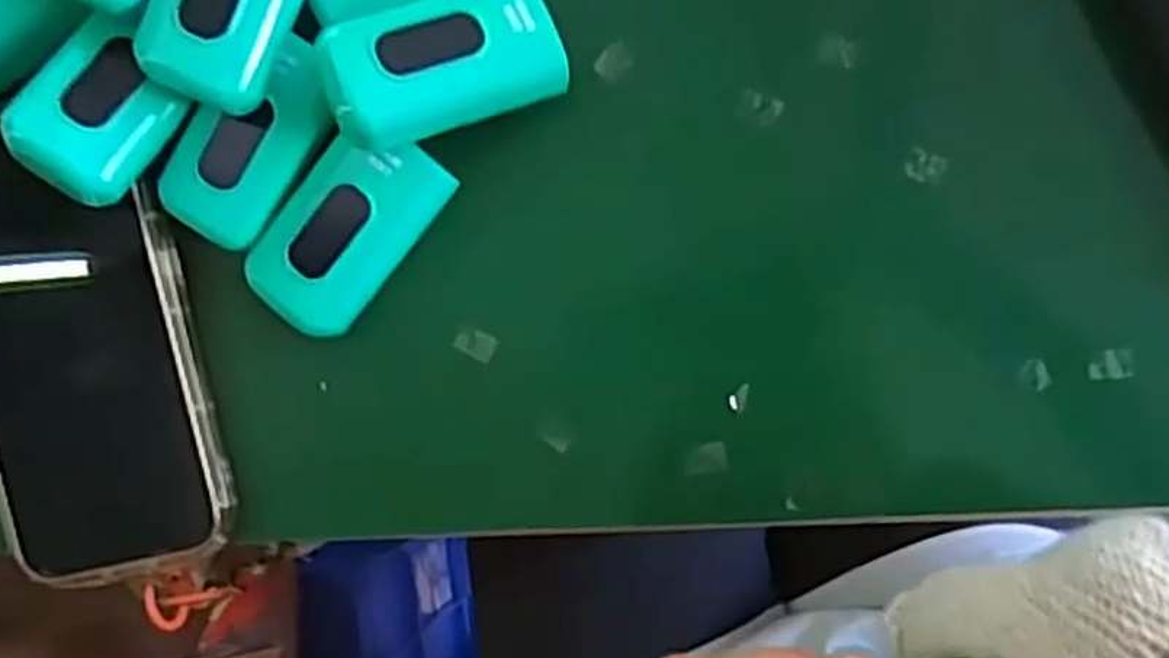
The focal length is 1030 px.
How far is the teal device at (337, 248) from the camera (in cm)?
31.3
